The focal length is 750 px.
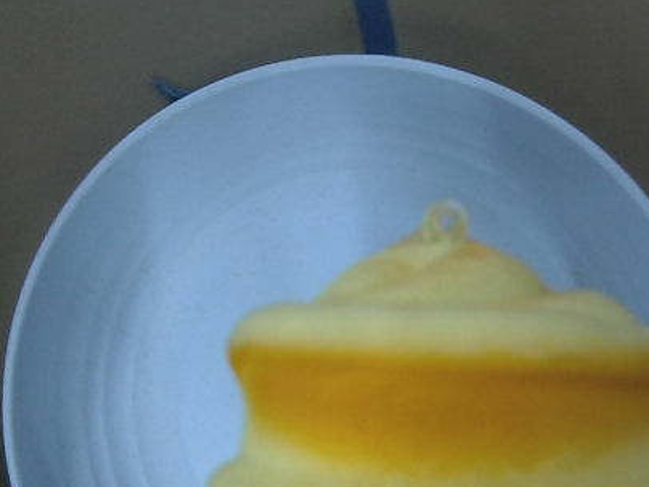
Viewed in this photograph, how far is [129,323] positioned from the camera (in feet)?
0.764

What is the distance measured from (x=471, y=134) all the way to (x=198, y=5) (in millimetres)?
94

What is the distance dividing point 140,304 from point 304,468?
13.9 cm

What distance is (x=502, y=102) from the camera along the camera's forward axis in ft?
0.634

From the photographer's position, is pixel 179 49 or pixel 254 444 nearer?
pixel 254 444

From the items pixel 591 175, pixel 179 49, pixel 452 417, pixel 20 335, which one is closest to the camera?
pixel 452 417

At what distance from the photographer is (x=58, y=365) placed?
22.5cm

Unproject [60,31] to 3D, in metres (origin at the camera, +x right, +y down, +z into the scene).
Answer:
(-0.082, -0.066, 0.246)

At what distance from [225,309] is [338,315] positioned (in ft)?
0.399

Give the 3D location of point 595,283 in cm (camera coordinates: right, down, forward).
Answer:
(7.7, 1.1, 20.6)

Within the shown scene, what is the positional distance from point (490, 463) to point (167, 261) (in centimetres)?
15.6

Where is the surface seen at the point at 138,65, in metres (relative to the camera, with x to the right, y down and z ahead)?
(-0.057, -0.055, 0.241)

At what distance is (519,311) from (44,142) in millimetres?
181

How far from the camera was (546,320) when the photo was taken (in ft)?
0.372

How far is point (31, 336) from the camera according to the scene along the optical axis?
0.220 m

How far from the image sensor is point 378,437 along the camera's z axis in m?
0.101

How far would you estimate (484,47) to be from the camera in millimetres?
221

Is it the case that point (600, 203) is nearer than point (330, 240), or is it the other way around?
point (600, 203)

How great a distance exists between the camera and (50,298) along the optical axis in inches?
8.68

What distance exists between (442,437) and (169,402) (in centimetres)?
15.3

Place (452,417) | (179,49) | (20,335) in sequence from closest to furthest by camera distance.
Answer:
(452,417), (20,335), (179,49)

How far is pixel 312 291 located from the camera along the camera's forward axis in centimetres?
22.9

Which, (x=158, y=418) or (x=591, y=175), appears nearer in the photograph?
(x=591, y=175)
